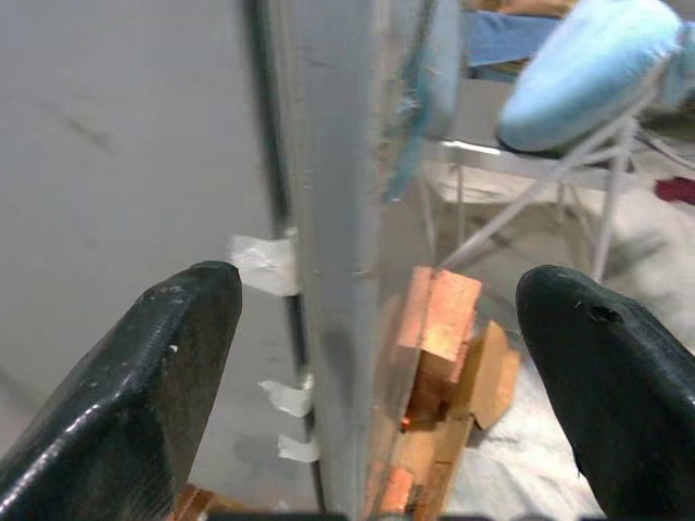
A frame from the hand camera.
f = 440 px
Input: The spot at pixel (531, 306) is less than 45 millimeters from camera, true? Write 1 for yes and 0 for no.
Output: 0
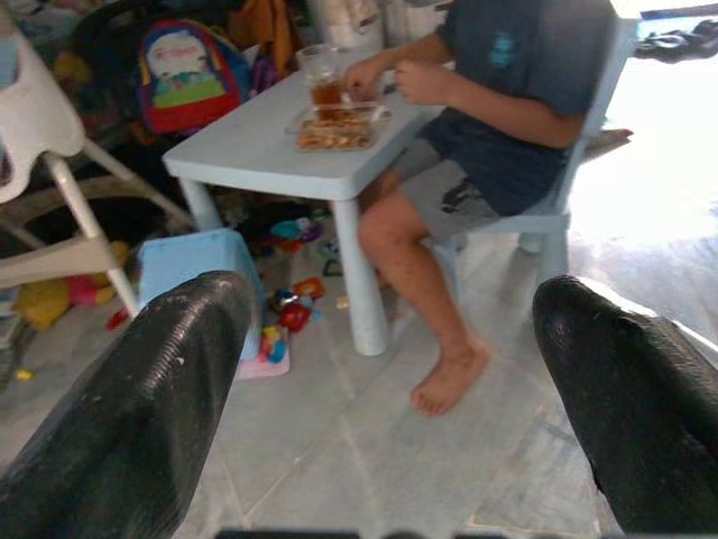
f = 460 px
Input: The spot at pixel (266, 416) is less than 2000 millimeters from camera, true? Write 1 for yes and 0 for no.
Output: 1
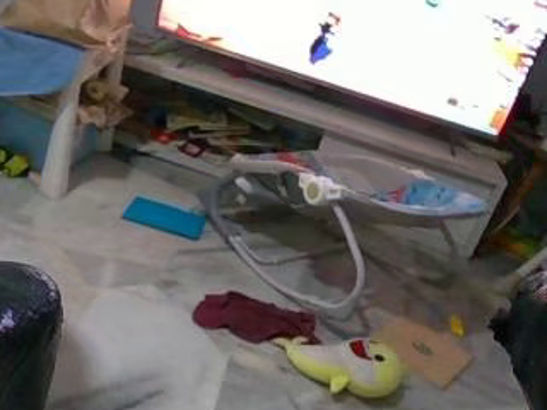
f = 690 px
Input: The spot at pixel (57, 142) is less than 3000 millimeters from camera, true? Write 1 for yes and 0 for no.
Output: 1
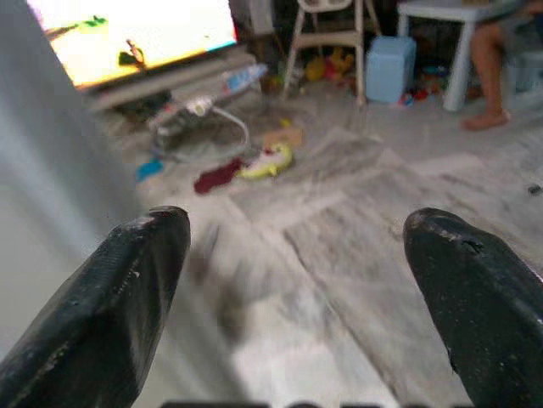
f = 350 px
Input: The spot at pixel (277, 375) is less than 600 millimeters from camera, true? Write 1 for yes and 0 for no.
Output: 0
